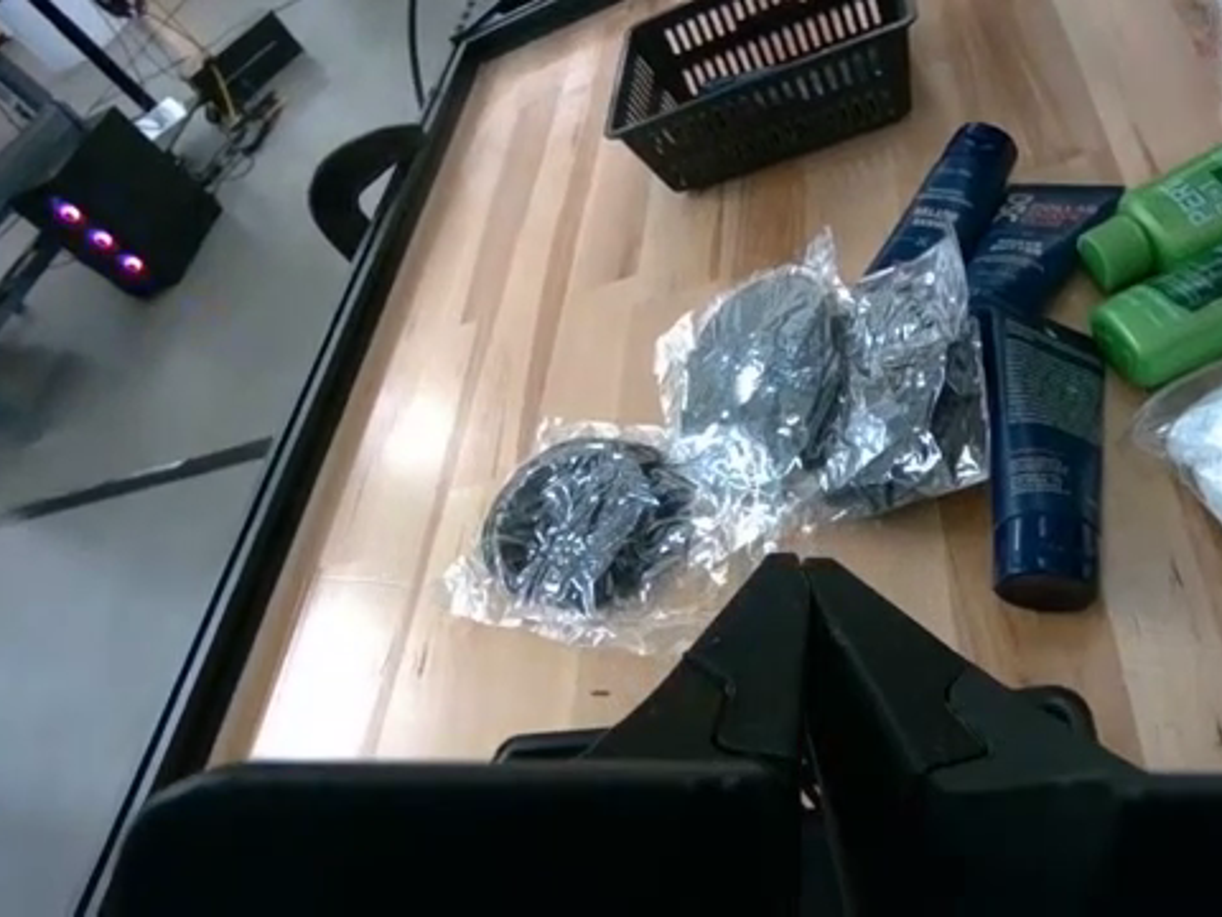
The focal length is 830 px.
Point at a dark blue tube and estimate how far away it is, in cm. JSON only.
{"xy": [961, 192], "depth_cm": 32.4}
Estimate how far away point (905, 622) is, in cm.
8.4
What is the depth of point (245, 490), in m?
2.12
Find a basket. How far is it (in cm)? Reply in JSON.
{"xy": [757, 77], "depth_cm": 37.9}
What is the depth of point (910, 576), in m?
0.27
